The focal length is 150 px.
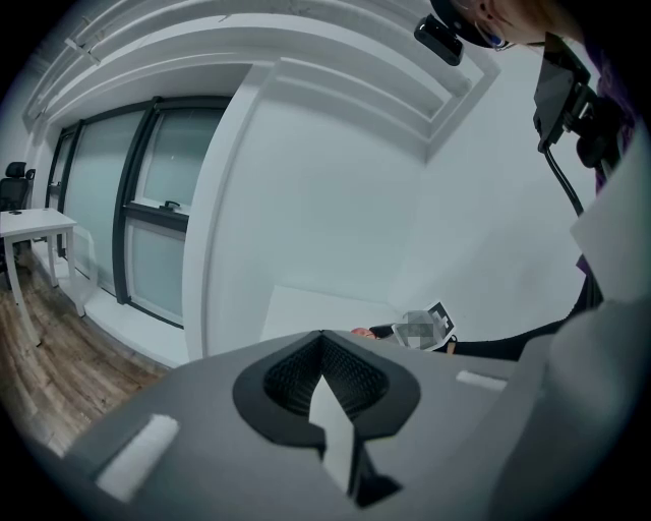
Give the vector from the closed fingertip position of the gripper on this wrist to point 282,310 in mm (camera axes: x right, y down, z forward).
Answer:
(-148, 122, 375)

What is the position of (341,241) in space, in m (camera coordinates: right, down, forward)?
(0.079, -0.077, 0.706)

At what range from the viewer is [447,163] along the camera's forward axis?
1.864 ft

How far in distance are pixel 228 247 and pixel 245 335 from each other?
1.545ft

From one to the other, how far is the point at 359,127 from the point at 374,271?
0.731m

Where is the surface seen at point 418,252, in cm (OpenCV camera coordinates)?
(46.1, -2.6, 68.2)

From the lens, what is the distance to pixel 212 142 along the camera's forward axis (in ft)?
1.552

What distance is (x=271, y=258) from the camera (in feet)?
2.183

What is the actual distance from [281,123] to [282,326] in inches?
32.21

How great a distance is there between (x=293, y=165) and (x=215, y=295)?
2.346 feet

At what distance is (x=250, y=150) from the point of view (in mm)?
554

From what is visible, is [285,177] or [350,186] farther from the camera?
[350,186]

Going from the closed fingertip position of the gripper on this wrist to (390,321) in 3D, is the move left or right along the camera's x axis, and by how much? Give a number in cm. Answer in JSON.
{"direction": "right", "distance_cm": 27.4}

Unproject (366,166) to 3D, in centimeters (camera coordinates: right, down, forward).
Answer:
(20.2, -43.9, 65.5)

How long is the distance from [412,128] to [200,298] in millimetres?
1439

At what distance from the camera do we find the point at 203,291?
614 millimetres

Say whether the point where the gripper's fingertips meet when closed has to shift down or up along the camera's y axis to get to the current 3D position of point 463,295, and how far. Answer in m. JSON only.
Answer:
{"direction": "down", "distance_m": 0.078}

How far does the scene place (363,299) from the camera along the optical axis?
0.787 meters

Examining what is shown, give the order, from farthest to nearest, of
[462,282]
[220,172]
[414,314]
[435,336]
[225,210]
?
[225,210], [220,172], [462,282], [414,314], [435,336]

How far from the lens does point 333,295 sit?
2.418 feet

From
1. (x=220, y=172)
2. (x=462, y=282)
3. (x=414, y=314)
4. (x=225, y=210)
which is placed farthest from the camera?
(x=225, y=210)

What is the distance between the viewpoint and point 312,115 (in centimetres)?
56.1

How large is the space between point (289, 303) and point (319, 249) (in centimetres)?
27.8

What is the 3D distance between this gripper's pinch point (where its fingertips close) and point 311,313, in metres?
0.437

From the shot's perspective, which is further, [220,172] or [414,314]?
[220,172]

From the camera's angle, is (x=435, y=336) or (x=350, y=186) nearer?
(x=435, y=336)

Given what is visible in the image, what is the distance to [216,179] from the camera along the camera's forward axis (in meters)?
0.515
